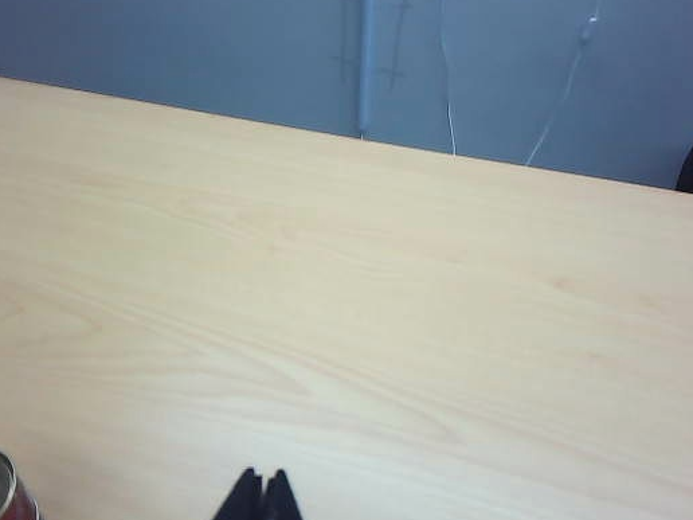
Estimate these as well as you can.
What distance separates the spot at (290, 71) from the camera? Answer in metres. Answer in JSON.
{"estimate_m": 2.10}
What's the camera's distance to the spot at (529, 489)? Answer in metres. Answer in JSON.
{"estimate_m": 0.39}
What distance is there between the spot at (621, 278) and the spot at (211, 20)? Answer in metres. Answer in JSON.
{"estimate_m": 1.86}
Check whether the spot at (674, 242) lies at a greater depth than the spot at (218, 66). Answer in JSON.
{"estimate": false}
